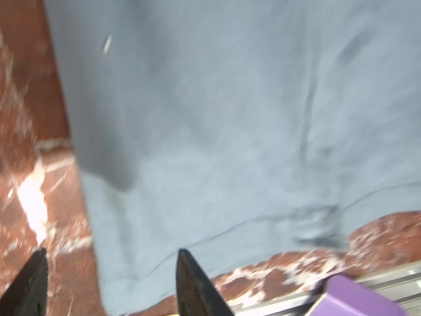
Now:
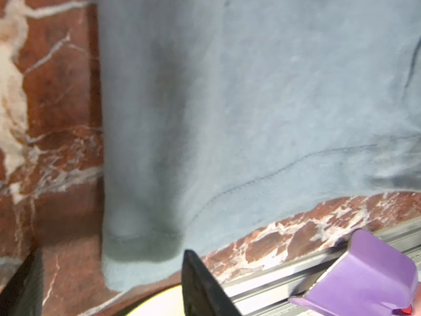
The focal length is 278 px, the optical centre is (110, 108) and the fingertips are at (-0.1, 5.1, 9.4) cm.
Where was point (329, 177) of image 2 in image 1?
[266, 237]
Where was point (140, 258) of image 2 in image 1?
[124, 294]
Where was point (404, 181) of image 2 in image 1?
[323, 242]
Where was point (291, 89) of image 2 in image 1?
[210, 186]
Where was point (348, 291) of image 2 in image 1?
out of view
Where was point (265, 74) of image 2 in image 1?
[183, 183]
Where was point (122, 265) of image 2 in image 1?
[113, 297]
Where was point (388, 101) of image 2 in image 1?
[291, 187]
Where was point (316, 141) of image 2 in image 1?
[246, 213]
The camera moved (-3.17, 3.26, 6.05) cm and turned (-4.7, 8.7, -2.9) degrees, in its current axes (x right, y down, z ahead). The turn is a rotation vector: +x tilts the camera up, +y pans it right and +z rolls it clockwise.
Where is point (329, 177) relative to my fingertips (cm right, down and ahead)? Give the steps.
Same point in image 1: (266, 237)
Lens distortion: small
Corrected for the turn = (266, 237) rotated by (4.7, -8.7, 2.9) degrees = (205, 209)
Shift in x = 205 − 329 = -124 px
Pixels from centre = 205 − 110 = 95 px
Depth = (focal length × move right − pixels from centre × move ahead) ÷ shift = (278 × (-3.17) − 95 × 6.05) ÷ (-124) = (-881.26 − 574.75) ÷ (-124) = -1456.01 ÷ (-124) = 11.7 cm
Right of the camera ≈ 9.2 cm
Down from the camera ≈ 2.7 cm
From the fingertips = (right, down, depth) − fingertips = (9.2, 2.7, 11.7) − (-0.1, 5.1, 9.4) = (9.3, -2.4, 2.3) cm
If I closed now, would that point be between the fingertips? no
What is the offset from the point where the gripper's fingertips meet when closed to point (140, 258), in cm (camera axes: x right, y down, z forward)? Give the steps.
Same point in image 1: (124, 294)
Lens distortion: small
Corrected for the turn = (124, 294) rotated by (4.7, -8.7, 2.9) degrees = (74, 263)
Shift in x = 74 − 140 = -66 px
Pixels from centre = 74 − 110 = -36 px
Depth = (focal length × move right − pixels from centre × move ahead) ÷ shift = (278 × (-3.17) − (-36) × 6.05) ÷ (-66) = (-881.26 − (-217.8)) ÷ (-66) = -663.46 ÷ (-66) = 10.1 cm
Right of the camera ≈ 1.1 cm
Down from the camera ≈ 5.2 cm
From the fingertips = (right, down, depth) − fingertips = (1.1, 5.2, 10.1) − (-0.1, 5.1, 9.4) = (1.2, 0.1, 0.7) cm
If I closed now, would that point be between the fingertips? maybe
